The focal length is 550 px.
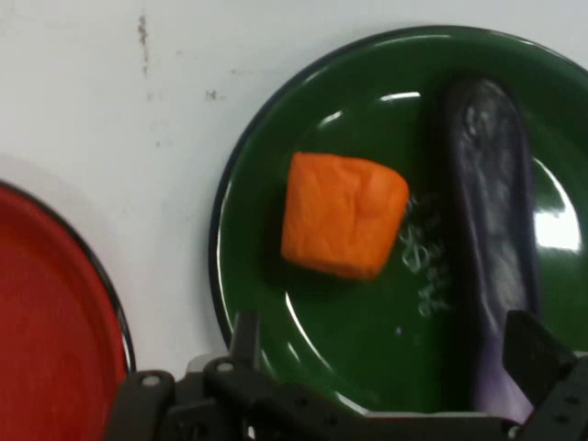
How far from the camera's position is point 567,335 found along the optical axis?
0.277 m

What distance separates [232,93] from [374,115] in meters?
0.078

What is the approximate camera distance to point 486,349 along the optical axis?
25.1 cm

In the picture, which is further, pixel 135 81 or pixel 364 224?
pixel 135 81

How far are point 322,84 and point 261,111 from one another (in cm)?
3.5

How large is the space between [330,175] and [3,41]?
8.38 inches

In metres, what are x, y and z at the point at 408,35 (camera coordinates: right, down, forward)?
(0.058, -0.094, 0.283)

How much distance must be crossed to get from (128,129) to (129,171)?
0.024m

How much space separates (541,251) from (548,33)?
4.70 inches

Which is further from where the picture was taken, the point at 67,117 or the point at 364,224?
the point at 67,117

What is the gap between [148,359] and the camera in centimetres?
27.7

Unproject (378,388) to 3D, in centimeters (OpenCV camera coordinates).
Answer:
(4.1, 8.3, 27.4)

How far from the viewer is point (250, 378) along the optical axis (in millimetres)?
122

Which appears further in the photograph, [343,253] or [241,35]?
[241,35]

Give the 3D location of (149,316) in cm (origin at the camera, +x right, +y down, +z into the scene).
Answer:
(-7.3, 4.9, 28.1)

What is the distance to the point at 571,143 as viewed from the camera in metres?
0.292

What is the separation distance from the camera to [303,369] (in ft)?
0.903

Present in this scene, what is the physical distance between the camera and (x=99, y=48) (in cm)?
31.6

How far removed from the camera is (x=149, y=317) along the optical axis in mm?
281

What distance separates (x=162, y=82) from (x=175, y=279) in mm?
110

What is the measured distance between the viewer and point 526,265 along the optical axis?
258 mm
